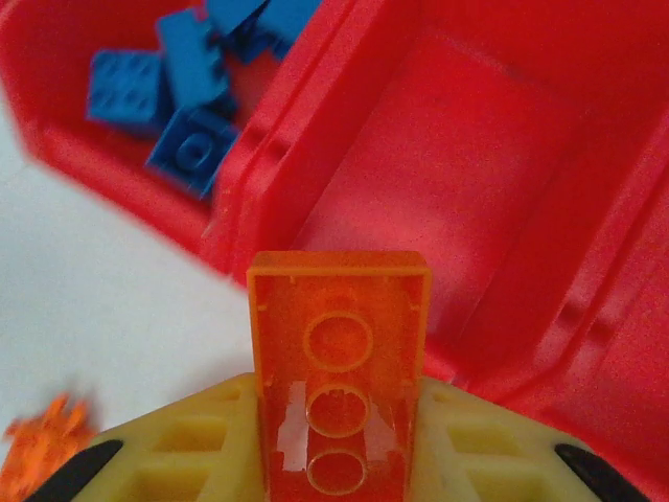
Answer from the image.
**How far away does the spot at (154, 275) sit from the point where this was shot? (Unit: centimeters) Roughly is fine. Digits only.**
22

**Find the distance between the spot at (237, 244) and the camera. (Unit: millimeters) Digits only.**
164

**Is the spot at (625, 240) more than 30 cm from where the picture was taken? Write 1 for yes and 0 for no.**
0

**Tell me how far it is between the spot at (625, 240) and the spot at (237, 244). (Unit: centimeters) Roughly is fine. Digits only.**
14

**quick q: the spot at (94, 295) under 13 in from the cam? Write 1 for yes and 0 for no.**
1

